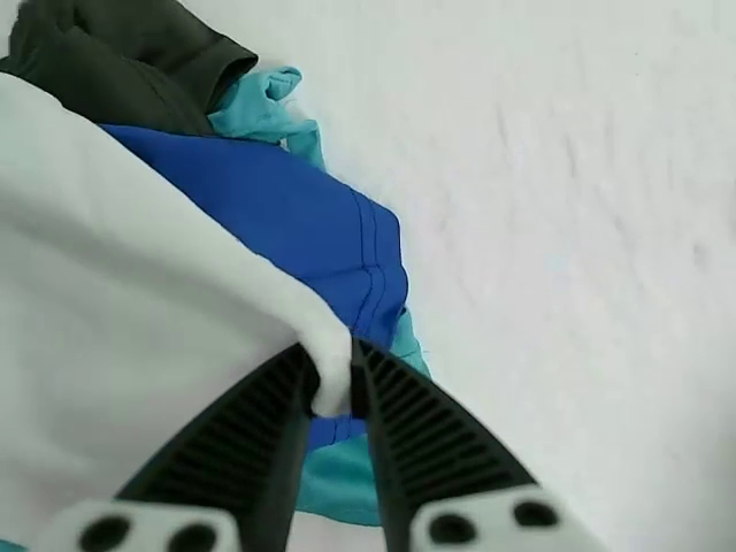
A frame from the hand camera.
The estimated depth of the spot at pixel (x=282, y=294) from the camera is 0.139 m.
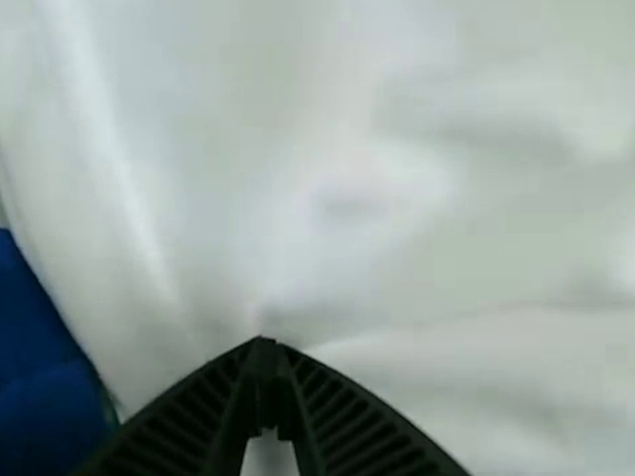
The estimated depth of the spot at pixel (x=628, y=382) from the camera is 0.121 m.
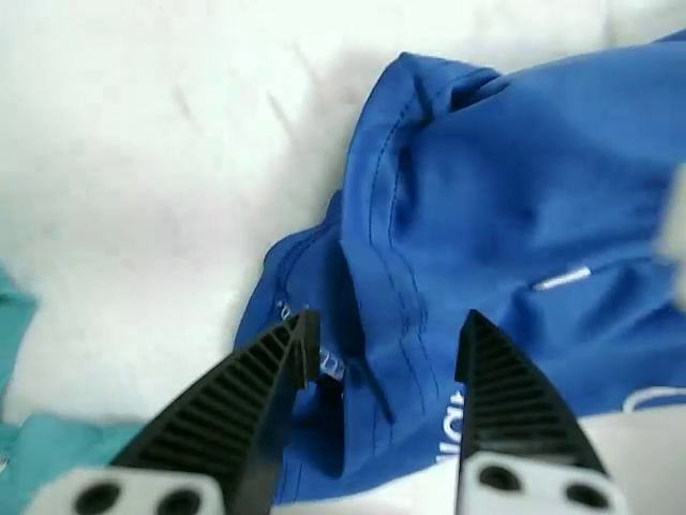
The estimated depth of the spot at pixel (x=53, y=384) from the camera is 0.216 m.
